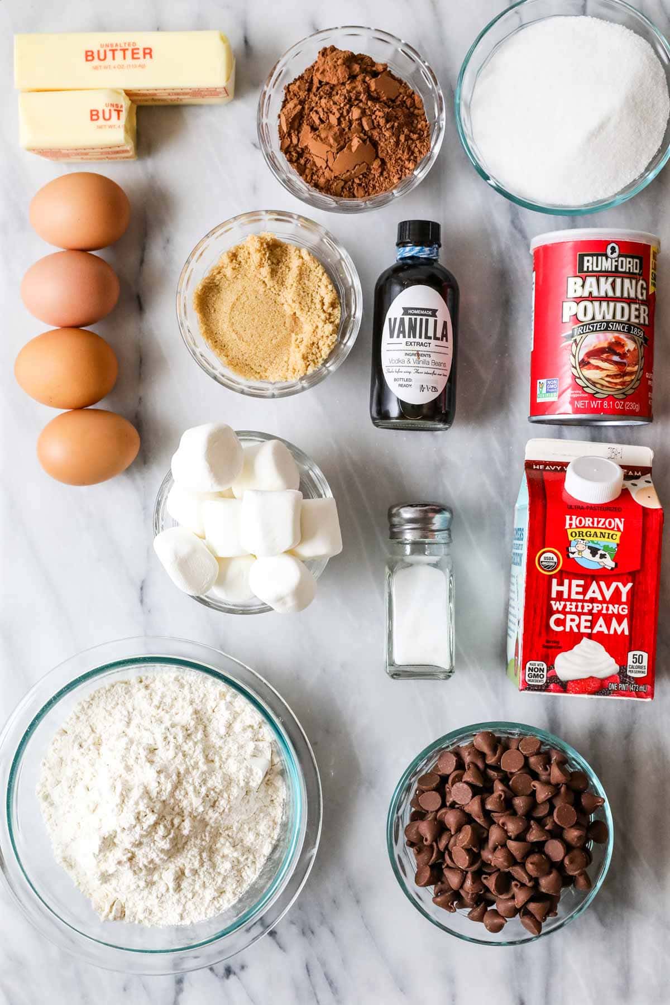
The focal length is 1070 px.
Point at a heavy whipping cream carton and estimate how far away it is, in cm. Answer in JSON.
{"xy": [585, 570], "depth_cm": 57.5}
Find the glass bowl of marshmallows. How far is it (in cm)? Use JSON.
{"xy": [244, 522], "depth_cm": 57.2}
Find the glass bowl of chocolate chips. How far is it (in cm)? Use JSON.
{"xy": [499, 833], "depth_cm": 55.6}
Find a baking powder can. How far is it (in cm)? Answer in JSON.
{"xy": [593, 326], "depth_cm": 58.4}
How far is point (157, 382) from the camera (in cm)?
64.0
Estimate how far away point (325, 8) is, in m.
0.64
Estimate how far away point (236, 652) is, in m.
0.64
